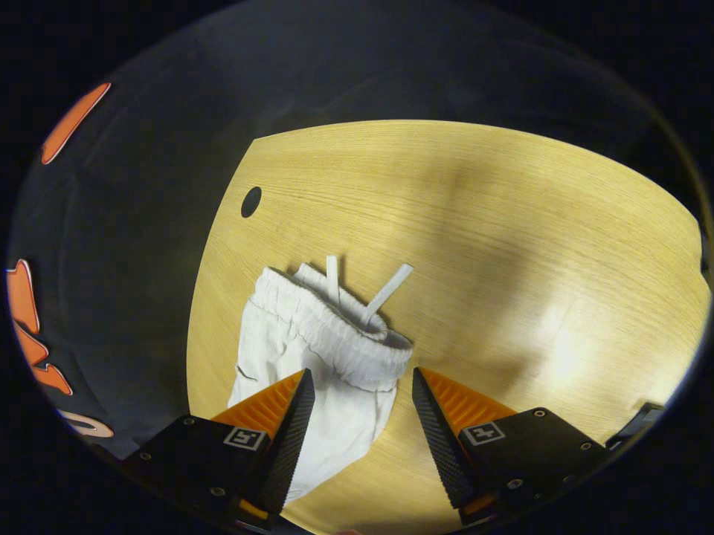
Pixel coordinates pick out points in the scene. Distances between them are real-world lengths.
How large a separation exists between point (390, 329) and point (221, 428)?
0.146 metres

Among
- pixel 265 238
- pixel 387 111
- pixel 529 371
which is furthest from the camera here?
pixel 387 111

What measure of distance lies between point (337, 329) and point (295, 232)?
0.499 ft

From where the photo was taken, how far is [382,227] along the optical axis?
8.26 inches

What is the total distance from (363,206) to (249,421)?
0.708 feet

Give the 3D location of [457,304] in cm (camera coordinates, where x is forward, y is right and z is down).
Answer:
(16.4, 7.4, 3.1)

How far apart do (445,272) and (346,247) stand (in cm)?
9.8

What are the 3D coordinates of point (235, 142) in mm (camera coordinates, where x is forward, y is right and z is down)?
(391, -257, -305)

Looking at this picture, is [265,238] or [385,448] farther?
[265,238]

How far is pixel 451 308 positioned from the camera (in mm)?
165

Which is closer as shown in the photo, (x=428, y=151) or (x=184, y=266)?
(x=428, y=151)

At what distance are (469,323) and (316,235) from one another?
18.0 centimetres

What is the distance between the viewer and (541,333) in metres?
0.120

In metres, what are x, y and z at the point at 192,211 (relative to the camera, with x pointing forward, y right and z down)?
(0.383, -0.331, -0.131)

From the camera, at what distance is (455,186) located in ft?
0.582

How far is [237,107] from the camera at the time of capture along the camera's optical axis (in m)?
0.333

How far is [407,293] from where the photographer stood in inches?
7.34

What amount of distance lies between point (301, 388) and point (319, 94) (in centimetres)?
59.4

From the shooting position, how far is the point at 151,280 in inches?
13.61

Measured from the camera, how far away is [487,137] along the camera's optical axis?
0.163 metres

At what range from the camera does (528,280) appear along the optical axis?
136mm

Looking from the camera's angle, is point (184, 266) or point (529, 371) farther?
point (184, 266)

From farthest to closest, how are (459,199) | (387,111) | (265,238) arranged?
1. (387,111)
2. (265,238)
3. (459,199)
